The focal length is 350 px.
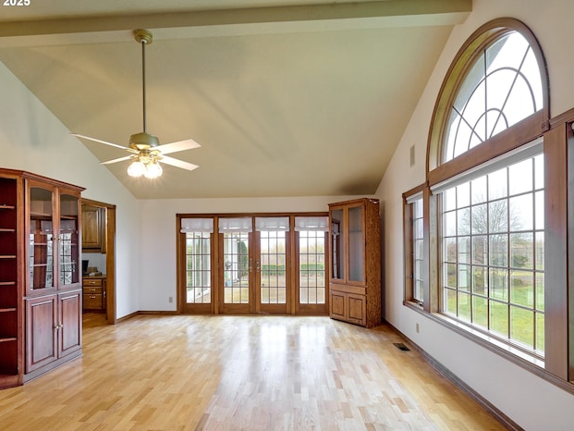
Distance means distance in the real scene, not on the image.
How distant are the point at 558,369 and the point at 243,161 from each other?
4732mm

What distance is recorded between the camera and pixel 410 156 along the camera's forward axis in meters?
4.81

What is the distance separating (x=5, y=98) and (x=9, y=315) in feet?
7.96

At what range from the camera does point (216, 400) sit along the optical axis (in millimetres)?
3195

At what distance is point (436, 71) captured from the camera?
398 centimetres

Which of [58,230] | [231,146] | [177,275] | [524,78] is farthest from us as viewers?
[177,275]

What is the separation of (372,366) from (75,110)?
4962mm

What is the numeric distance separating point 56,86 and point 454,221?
4.96 m

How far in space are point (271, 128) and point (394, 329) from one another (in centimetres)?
362

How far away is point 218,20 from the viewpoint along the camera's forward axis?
3.11 meters

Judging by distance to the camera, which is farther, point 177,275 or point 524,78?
point 177,275

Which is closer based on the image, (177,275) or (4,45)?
(4,45)

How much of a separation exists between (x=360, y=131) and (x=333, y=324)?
3229mm

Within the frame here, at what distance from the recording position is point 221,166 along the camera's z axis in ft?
19.5

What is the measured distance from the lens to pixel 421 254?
4803 millimetres

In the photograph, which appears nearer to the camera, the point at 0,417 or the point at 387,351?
the point at 0,417

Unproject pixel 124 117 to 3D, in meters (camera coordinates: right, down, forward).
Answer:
(-2.25, -1.35, 4.84)

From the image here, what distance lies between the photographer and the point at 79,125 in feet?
16.2

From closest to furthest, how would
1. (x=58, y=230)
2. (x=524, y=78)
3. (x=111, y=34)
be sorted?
(x=524, y=78)
(x=111, y=34)
(x=58, y=230)

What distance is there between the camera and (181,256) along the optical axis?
7.09 metres

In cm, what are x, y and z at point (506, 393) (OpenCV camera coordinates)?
(166, 134, 268)

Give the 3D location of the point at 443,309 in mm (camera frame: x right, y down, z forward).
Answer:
(1798, 1081, 4072)

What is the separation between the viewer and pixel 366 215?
6.00m
